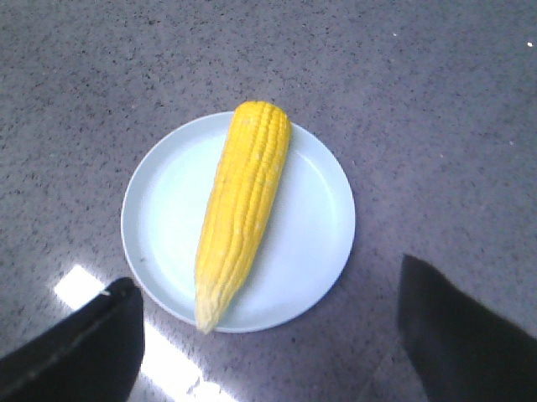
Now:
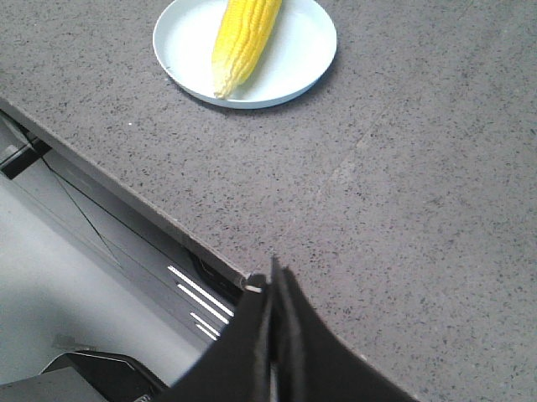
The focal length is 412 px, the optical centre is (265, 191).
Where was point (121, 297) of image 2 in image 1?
hidden
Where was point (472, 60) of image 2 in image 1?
[525, 231]
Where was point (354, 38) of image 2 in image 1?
[378, 194]
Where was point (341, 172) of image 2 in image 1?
out of view
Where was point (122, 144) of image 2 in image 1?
hidden
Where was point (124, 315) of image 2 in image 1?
hidden
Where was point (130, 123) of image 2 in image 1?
hidden
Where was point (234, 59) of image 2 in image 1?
[224, 282]
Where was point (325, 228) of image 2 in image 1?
out of view
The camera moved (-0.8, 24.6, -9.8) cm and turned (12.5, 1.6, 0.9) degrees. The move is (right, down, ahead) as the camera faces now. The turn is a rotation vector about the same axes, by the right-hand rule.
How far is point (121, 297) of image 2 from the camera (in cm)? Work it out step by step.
In image 1: hidden, so can't triangulate
Estimated depth ~ 104.3 cm
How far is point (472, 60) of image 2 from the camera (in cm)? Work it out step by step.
In image 1: (525, 231)
Lens distortion: small
With the camera's turn undone = (525, 231) rotated by (-12.5, -1.6, -0.9) degrees = (522, 319)
Disparity in y = 319 - 60 = 259 px
Pixels from centre = 319 - 191 = 128 px
Depth = (focal length * move down - pixels from centre * move ahead) / disparity = (412 * 24.6 - 128 * (-9.8)) / 259 = (10135.2 - (-1254.4)) / 259 = 11389.6 / 259 = 44.0 cm
